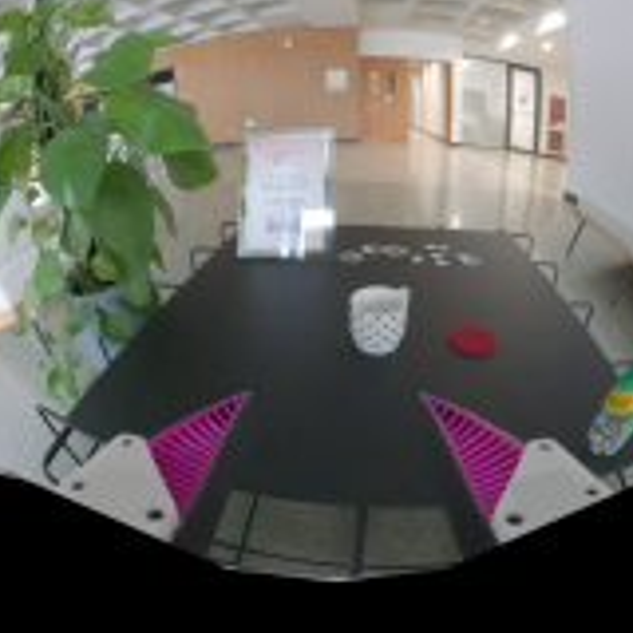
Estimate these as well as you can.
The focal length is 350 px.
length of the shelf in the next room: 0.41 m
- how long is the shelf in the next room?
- the shelf in the next room is 0.41 m long.
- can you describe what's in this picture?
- a two-fingered gripper faces a black table with a dotted white cup, a red disc, a bottle and a sign in a clear stand, with a leafy potted plant on the left and a bright indoor hall behind.
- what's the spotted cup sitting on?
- the table
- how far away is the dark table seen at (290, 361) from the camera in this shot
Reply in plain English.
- Its depth is about 0.54m.
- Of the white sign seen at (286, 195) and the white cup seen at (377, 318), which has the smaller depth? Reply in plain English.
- It looks like the white cup is nearer.
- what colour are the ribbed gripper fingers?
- magenta
